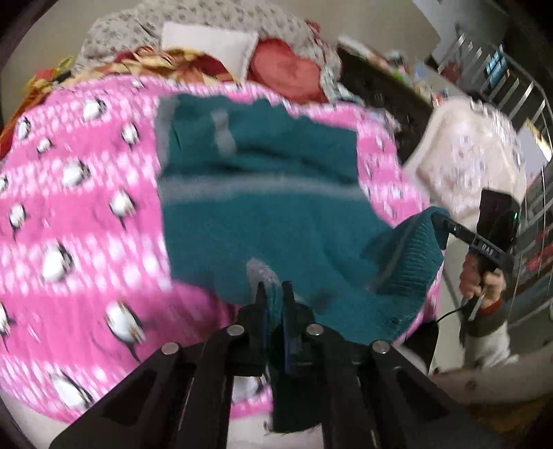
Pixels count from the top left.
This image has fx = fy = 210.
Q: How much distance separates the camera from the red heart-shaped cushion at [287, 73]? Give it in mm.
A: 734 millimetres from the camera.
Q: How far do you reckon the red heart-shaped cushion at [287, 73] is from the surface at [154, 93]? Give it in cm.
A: 68.9 centimetres
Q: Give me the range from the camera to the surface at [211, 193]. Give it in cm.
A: Somewhere near 26.1 centimetres.
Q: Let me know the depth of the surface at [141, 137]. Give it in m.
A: Looks like 0.258 metres.
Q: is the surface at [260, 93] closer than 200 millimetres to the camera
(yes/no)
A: No
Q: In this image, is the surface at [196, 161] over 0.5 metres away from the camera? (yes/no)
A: No
